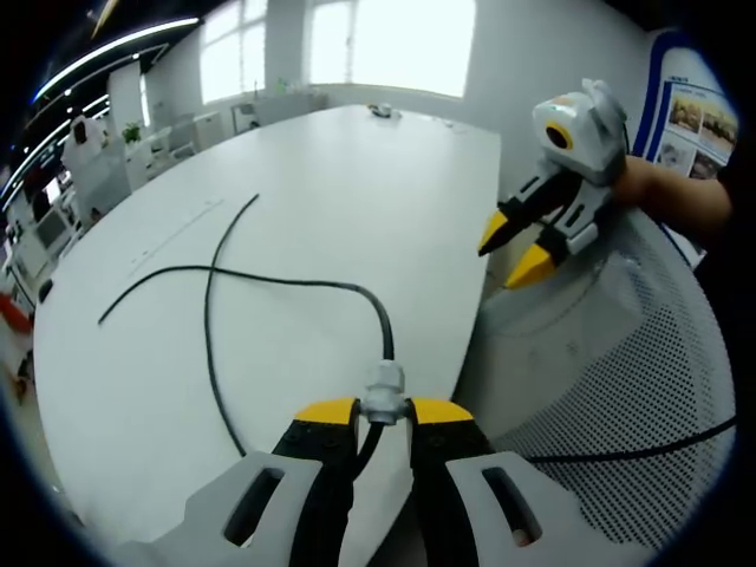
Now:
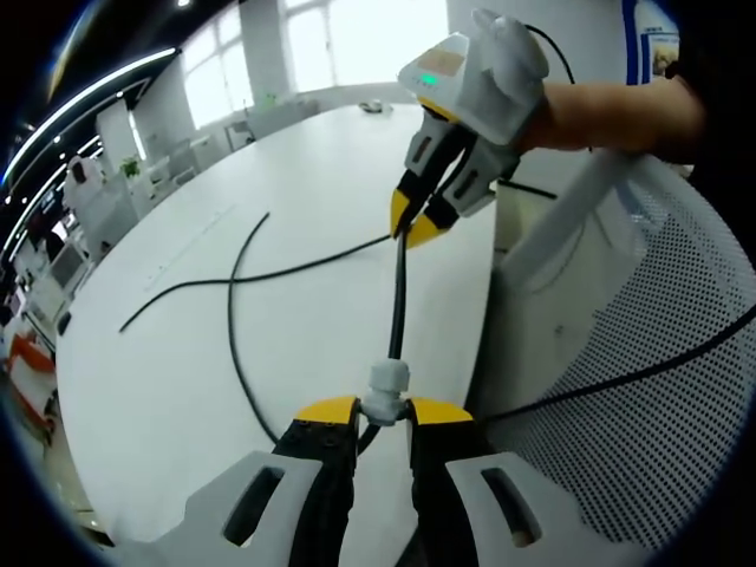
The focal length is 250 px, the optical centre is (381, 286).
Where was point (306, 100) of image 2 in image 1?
[317, 93]
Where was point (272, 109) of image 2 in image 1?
[281, 96]
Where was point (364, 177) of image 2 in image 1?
[362, 184]
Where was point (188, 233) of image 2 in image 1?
[178, 215]
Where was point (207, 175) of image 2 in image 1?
[205, 156]
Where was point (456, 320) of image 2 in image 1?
[436, 350]
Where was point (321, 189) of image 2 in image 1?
[318, 190]
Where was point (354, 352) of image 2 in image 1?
[331, 371]
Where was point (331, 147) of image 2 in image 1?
[334, 146]
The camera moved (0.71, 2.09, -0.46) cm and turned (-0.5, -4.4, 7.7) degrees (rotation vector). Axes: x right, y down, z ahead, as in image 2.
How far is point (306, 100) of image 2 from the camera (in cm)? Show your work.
Match in image 1: (317, 93)
Lens distortion: too large to triangulate
Depth ≈ 195.3 cm
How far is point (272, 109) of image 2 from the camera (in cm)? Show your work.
Match in image 1: (281, 96)
Lens distortion: too large to triangulate
Depth ≈ 114.8 cm
